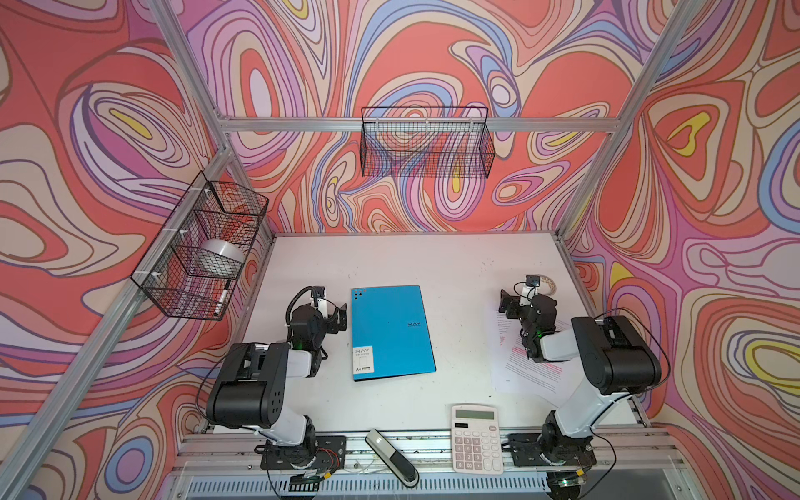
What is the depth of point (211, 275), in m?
0.76
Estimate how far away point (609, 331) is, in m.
0.57
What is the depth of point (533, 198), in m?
1.17
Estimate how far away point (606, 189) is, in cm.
103.2
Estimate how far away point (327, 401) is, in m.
0.83
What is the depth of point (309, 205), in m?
1.18
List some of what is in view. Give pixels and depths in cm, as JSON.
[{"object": "grey black stapler", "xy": [373, 438], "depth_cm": 75.3}, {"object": "white desk calculator", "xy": [476, 434], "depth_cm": 75.4}]
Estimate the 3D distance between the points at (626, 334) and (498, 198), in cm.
74.2
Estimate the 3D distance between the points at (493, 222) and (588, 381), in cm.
81.8
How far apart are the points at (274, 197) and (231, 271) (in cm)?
47.1
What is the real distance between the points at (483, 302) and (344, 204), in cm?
63.0
